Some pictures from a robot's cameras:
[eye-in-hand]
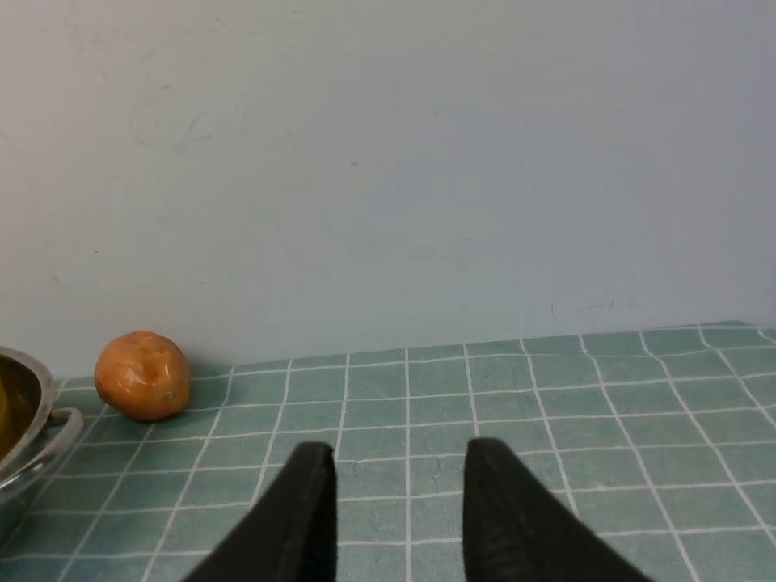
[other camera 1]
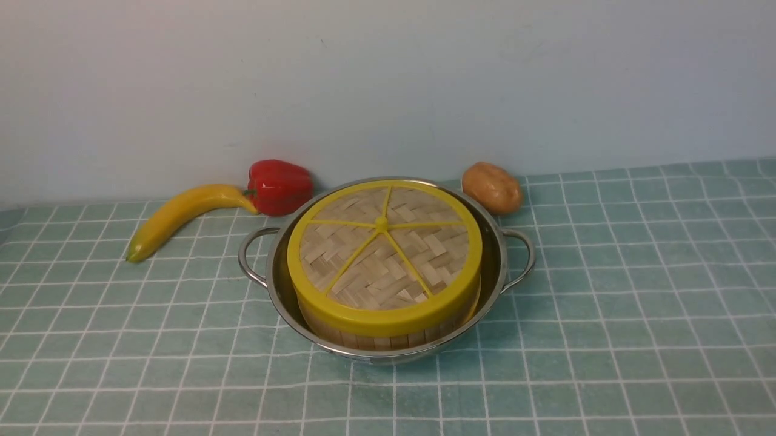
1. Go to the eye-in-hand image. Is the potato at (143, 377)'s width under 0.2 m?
Yes
